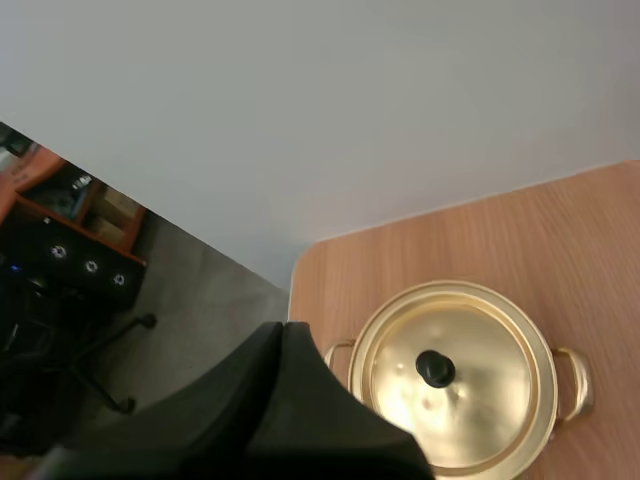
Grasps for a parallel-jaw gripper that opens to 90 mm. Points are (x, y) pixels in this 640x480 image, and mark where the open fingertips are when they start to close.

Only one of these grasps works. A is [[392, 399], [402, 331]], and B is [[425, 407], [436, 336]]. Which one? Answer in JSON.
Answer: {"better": "B", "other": "misses"}

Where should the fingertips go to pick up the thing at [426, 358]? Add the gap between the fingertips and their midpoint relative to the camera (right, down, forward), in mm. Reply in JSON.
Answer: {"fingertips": [[424, 397], [455, 347]], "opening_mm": 48, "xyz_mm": [93, 110, 319]}

